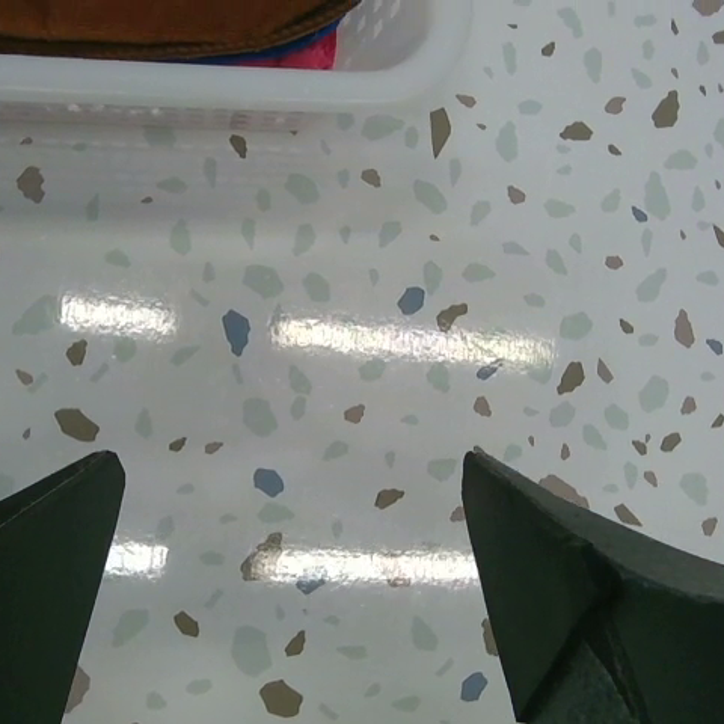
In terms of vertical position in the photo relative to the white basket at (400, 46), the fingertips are further down.
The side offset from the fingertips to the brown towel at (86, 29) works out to 0.08 m to the left.
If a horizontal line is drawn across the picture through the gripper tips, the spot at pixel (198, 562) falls below it.
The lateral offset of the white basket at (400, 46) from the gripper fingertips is 0.04 m to the right.
